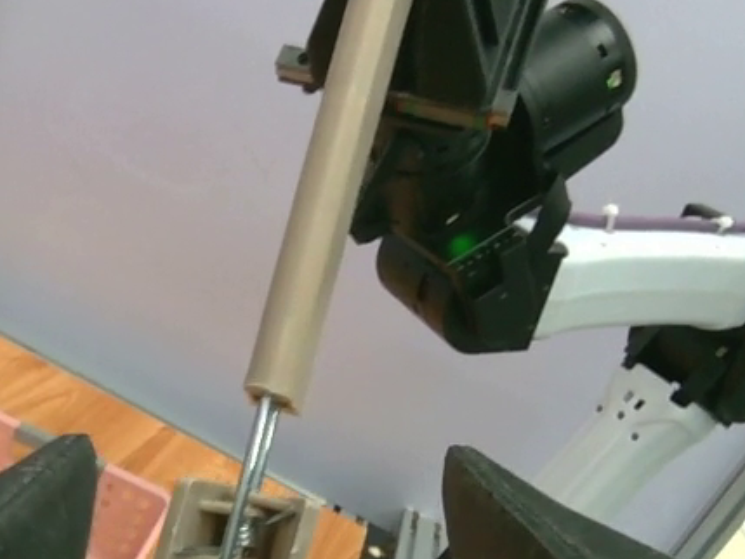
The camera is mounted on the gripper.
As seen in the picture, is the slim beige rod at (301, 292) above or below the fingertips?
Above.
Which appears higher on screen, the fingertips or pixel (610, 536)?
The fingertips.
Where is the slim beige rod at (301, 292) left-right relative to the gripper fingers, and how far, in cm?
Right by 0.6 cm.
